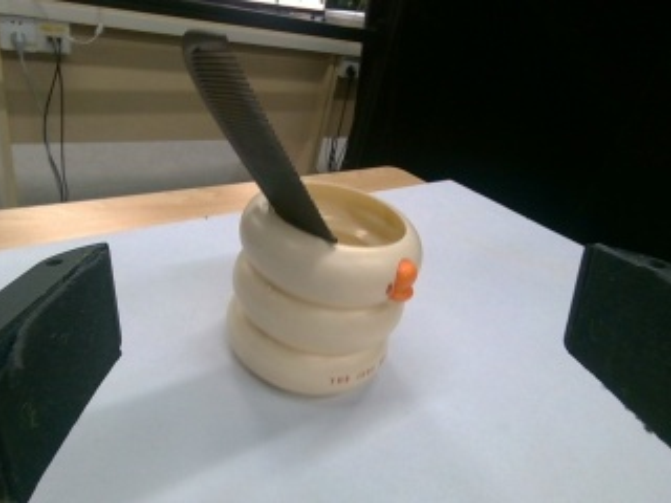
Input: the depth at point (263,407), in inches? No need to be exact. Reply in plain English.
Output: The distance from the camera to point (263,407) is 10 inches.
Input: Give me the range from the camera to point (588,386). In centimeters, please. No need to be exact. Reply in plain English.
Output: Point (588,386) sits 34 centimeters from the camera.
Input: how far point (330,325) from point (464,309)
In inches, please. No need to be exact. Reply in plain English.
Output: The distance of point (330,325) from point (464,309) is about 7 inches.
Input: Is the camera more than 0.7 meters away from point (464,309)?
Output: no
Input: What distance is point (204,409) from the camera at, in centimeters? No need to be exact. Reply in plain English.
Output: The camera is separated from point (204,409) by 24 centimeters.
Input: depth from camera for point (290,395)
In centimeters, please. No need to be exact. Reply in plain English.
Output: Point (290,395) has a depth from the camera of 27 centimeters.
